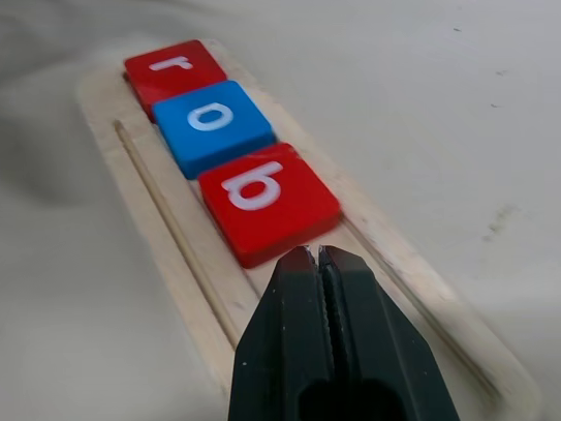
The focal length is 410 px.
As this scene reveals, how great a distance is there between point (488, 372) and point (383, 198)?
0.053m

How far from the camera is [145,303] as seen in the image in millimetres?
101

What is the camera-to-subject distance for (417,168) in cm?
12.9

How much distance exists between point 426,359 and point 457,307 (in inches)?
1.53

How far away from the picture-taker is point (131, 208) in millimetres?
118

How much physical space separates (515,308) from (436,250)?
23mm

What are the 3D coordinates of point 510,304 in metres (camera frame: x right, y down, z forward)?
(0.057, 0.023, 0.100)

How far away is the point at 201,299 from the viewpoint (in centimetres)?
9.9

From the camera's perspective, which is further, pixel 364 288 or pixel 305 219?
pixel 305 219

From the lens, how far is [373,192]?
12.4cm

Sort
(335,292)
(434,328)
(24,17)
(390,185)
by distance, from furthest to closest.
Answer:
(24,17) → (390,185) → (434,328) → (335,292)

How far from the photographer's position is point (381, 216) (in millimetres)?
118

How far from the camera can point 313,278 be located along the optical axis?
79 millimetres

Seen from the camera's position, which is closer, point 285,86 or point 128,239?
point 128,239

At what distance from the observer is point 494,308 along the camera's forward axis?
0.327 ft

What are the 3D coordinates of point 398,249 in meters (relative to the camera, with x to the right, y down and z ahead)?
(0.032, 0.011, 0.110)

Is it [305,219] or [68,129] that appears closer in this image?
[305,219]

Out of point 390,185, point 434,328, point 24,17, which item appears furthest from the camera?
point 24,17

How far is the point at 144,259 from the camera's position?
0.110 metres

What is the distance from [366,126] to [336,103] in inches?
0.61

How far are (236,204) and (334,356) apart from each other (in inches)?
2.26

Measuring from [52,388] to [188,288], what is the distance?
0.121 ft

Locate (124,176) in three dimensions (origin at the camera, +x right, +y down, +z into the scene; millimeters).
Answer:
(-48, -11, 127)
